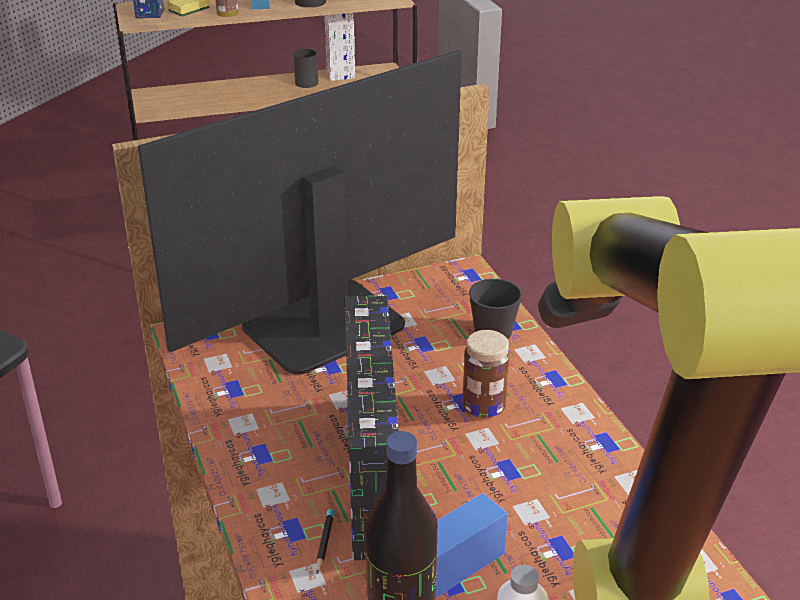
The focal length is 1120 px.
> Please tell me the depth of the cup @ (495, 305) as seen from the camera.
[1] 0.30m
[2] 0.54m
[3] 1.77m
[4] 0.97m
[3]
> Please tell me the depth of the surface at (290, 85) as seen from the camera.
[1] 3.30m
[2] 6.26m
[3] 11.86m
[1]
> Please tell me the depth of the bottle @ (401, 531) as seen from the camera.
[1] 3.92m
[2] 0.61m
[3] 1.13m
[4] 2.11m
[3]
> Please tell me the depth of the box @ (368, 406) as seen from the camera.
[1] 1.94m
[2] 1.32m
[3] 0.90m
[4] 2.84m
[2]
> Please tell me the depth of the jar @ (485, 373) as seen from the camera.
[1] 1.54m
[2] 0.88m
[1]
